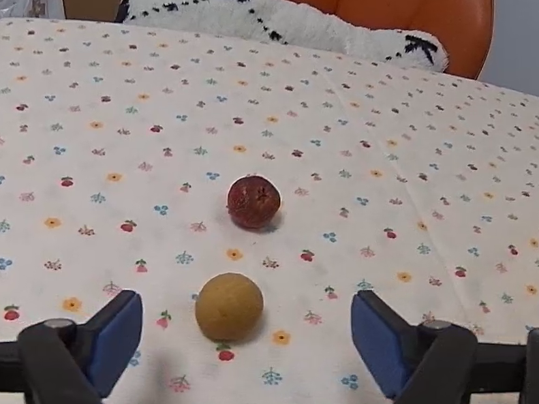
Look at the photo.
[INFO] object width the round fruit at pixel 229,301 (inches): 1.1
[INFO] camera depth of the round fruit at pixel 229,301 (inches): 7.7
